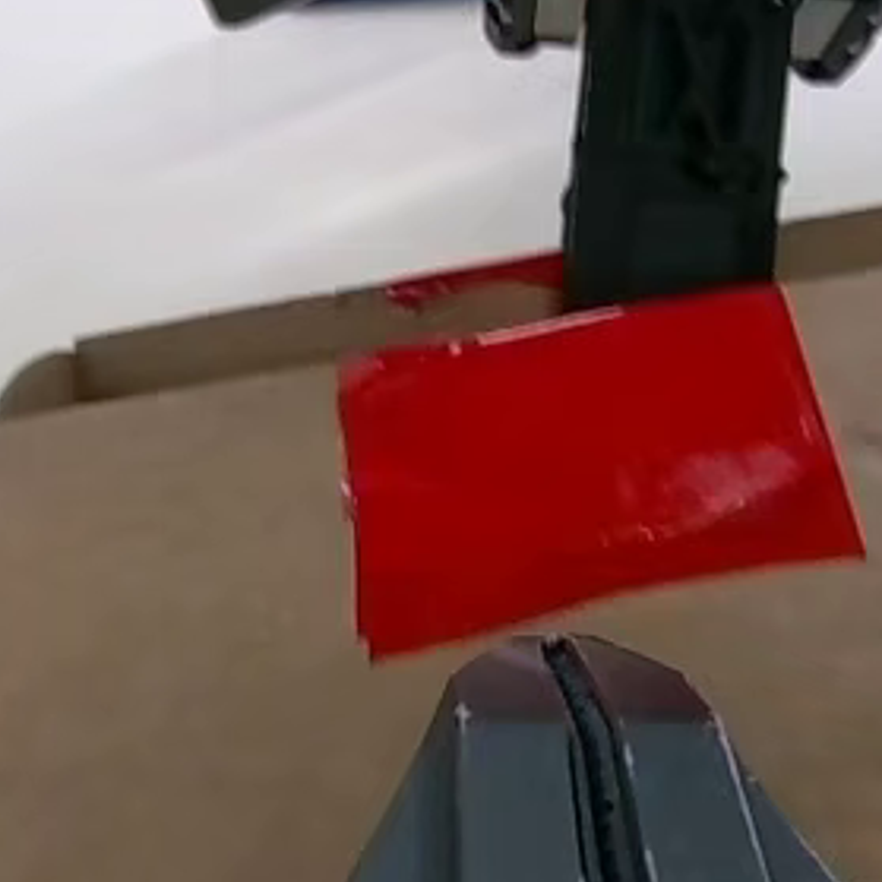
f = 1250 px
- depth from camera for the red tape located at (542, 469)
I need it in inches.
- Along the camera's viewing axis, the red tape located at (542, 469) is 4.8 in out.
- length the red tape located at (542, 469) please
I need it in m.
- The length of the red tape located at (542, 469) is about 0.048 m.
